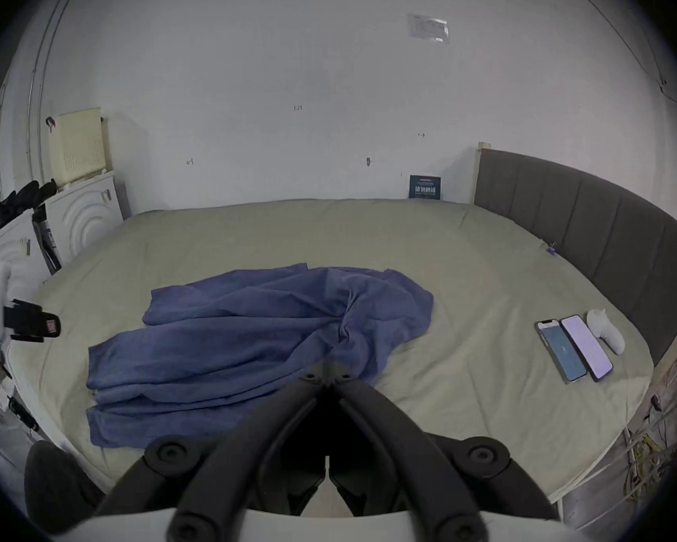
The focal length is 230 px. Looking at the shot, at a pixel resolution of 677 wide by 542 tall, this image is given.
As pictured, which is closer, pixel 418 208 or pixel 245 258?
pixel 245 258

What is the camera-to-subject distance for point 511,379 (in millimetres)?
241

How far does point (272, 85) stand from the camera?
80.5 cm

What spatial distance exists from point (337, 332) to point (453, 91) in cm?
125.6

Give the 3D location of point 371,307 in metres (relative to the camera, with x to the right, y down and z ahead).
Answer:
(0.047, 0.052, 0.318)

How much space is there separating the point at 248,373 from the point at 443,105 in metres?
1.303

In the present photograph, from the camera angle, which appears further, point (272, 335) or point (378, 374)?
point (272, 335)

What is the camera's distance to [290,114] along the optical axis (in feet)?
2.925

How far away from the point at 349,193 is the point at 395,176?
0.255 m

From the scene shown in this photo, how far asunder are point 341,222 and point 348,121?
57.9 cm

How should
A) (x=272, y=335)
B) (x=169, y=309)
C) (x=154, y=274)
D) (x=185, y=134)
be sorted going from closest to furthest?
(x=272, y=335)
(x=169, y=309)
(x=154, y=274)
(x=185, y=134)

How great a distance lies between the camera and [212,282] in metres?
0.420

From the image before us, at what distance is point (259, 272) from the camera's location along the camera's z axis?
442mm

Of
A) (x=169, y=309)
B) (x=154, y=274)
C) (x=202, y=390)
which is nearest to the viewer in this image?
(x=202, y=390)

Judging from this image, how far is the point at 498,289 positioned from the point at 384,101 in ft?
3.179

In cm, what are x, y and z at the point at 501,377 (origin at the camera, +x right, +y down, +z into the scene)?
(23.5, 15.5, 24.7)

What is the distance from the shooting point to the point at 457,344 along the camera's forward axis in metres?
0.308

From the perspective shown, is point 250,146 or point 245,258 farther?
point 250,146

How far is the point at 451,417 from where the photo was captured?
21.5cm

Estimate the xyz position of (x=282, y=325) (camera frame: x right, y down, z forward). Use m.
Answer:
(-0.079, 0.077, 0.309)

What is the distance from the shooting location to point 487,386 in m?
0.241

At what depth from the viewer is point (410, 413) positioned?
22.8 cm

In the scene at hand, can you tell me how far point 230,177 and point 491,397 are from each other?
1303 mm
